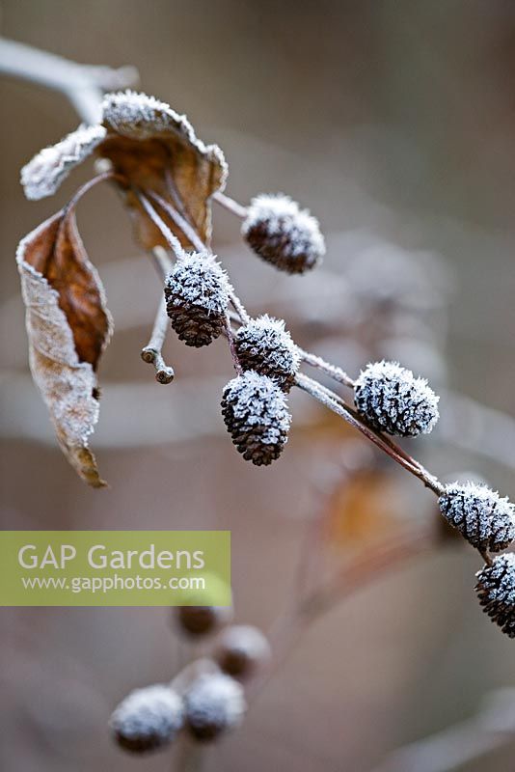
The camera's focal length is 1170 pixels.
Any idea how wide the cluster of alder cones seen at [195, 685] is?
The span of the cluster of alder cones seen at [195, 685] from edge to edge is 1.1 inches.
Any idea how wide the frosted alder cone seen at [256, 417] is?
The span of the frosted alder cone seen at [256, 417] from edge to edge is 0.4 inches.
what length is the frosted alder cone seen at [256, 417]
Based on the photo, the length of the frosted alder cone seen at [256, 417] is estimated at 0.6 inches.
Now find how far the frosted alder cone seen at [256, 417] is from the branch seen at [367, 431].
The distance of the branch seen at [367, 431] from the frosted alder cone seen at [256, 417] is about 0.8 inches.
